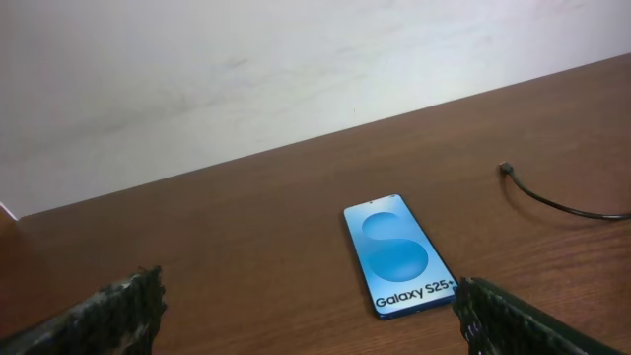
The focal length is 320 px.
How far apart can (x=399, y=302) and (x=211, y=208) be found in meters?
0.339

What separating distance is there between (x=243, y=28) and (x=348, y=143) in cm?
26.5

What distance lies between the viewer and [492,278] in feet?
0.923

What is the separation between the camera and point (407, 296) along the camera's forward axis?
0.921 feet

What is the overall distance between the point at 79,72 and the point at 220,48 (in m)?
0.240

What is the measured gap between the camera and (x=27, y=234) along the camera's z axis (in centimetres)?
60.0

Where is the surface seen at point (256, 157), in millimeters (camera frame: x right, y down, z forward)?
(-118, -43, 633)

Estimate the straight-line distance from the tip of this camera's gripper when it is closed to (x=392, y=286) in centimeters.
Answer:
22.1

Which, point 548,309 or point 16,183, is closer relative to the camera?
point 548,309

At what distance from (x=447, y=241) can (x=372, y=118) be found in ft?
1.165

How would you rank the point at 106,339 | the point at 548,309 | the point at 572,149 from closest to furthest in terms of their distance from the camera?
the point at 106,339 → the point at 548,309 → the point at 572,149

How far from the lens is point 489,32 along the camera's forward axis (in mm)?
576

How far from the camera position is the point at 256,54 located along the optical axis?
1.806 ft

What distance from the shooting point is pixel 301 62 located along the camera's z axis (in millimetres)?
565

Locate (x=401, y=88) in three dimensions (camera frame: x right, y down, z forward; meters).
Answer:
(0.163, -0.173, 0.610)

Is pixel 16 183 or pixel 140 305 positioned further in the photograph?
pixel 16 183

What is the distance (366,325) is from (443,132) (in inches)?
14.52

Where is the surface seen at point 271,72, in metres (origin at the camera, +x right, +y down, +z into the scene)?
(-0.080, -0.189, 0.568)

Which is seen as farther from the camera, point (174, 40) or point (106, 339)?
point (174, 40)

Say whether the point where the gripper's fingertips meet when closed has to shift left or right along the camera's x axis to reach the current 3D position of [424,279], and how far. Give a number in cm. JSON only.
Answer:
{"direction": "right", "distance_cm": 9.9}

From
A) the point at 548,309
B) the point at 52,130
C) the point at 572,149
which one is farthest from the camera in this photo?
the point at 52,130

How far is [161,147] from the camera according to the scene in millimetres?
613

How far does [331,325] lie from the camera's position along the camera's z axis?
0.921ft

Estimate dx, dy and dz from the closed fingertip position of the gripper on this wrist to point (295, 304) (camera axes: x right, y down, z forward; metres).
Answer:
(-0.020, 0.088, 0.216)

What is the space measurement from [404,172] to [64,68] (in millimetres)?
578

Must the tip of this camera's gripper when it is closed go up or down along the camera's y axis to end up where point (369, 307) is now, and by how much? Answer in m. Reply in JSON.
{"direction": "down", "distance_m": 0.082}

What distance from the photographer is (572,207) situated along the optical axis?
0.326 m
